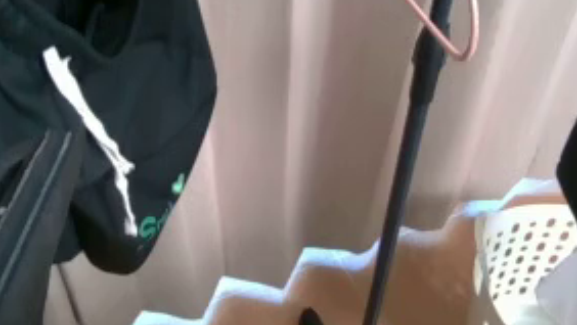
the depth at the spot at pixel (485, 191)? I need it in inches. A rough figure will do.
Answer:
I'd say 62 in.
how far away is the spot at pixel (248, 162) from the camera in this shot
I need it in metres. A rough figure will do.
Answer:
The camera is 1.15 m from the spot at pixel (248, 162).
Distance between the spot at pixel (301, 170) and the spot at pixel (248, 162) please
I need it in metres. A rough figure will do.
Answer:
I'd say 0.10 m.
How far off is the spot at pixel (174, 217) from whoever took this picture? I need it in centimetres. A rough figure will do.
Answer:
The spot at pixel (174, 217) sits about 112 cm away.
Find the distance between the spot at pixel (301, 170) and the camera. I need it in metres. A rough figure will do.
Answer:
Maybe 1.19 m.
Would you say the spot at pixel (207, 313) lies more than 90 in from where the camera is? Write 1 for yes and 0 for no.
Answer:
0
